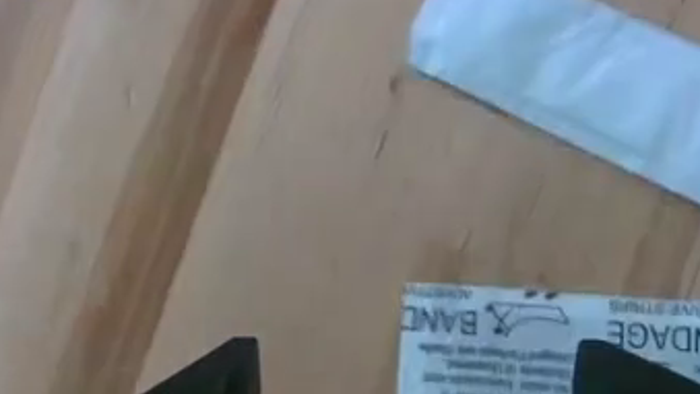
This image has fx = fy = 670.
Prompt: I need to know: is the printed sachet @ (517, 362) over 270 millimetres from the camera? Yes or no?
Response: No.

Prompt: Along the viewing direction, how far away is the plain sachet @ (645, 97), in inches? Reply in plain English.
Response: The plain sachet @ (645, 97) sits 5 inches from the camera.

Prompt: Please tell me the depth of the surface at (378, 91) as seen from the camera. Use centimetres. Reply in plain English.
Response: The surface at (378, 91) is at a depth of 14 centimetres.

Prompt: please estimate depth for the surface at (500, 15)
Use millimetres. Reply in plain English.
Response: Relative to the camera, the surface at (500, 15) sits at a depth of 140 millimetres.

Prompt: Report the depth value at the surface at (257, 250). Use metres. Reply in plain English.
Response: The camera sees the surface at (257, 250) at a depth of 0.14 metres.

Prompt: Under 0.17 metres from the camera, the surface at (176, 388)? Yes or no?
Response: Yes.

